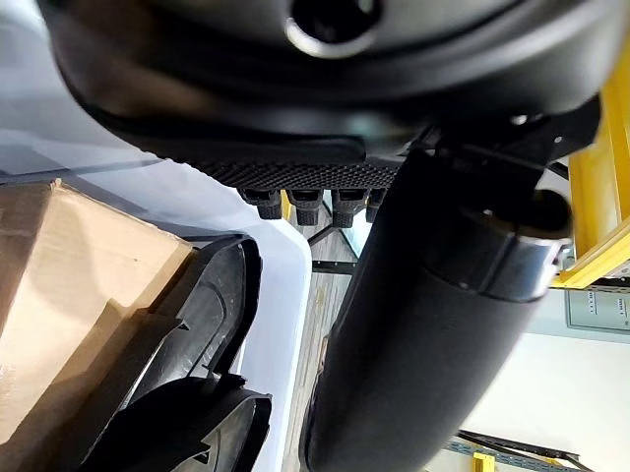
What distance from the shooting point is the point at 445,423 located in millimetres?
72

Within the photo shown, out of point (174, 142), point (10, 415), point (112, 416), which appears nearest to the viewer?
point (174, 142)

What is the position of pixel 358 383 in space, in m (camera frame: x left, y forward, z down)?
(-0.007, 0.072, 0.033)

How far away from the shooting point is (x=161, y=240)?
0.919 ft

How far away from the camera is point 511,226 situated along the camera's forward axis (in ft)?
0.166

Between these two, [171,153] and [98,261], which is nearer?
[171,153]

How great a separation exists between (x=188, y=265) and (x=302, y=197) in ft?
0.779

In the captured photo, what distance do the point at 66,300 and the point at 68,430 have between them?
0.100m

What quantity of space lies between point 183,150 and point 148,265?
24.8 cm

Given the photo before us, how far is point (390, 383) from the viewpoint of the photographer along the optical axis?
0.227 feet

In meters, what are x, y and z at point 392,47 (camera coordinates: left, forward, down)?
(-0.008, 0.041, -0.028)

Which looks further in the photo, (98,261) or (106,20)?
(98,261)

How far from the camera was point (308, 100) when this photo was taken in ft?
0.162

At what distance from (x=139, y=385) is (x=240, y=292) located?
14.5 cm

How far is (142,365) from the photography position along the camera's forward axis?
0.810 ft

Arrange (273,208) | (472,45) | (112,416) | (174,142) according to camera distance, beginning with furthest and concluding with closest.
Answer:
(112,416) → (273,208) → (174,142) → (472,45)

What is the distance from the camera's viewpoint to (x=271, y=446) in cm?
40.7

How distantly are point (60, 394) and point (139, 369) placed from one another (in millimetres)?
50

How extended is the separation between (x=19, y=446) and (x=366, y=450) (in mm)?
258

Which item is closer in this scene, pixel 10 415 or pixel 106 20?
pixel 106 20

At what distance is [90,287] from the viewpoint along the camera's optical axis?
224 millimetres

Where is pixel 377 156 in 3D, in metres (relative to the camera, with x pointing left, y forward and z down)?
(-0.009, 0.060, -0.019)

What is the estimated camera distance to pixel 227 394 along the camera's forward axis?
310mm
